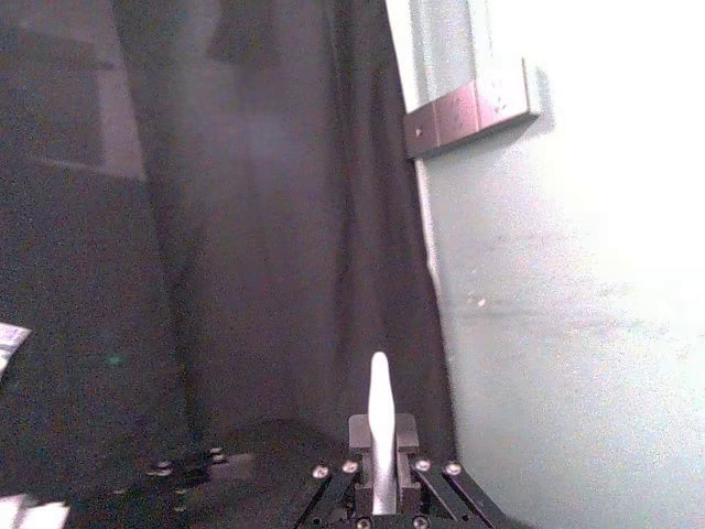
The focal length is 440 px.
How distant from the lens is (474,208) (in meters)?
0.785

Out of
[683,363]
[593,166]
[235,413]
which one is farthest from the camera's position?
[235,413]

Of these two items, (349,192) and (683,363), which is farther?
(349,192)

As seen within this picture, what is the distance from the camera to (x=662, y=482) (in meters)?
0.585

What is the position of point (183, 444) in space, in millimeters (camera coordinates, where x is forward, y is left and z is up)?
(736, 288, -306)

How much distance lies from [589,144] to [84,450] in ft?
2.912

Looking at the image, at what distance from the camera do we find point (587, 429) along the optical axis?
65.7cm

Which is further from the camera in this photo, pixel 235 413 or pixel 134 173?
pixel 235 413

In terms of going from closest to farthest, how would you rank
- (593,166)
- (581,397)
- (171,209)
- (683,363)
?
(683,363) → (593,166) → (581,397) → (171,209)

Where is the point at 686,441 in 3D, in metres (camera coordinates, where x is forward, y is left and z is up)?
(0.559, -0.435, -0.229)

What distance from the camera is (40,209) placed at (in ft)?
2.102

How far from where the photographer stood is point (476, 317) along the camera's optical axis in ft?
2.635

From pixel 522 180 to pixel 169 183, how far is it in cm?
58.3

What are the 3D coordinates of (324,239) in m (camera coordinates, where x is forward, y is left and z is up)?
(0.828, 0.052, 0.049)

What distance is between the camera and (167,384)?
723 millimetres

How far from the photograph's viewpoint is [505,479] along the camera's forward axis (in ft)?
2.566

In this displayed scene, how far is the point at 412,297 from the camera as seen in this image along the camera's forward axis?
842mm

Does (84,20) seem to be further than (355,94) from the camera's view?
No

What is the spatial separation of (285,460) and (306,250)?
36.4 cm

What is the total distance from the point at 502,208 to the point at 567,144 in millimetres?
142

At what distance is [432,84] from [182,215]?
517 millimetres

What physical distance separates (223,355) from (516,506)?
58.7 centimetres

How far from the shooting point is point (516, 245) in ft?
2.383
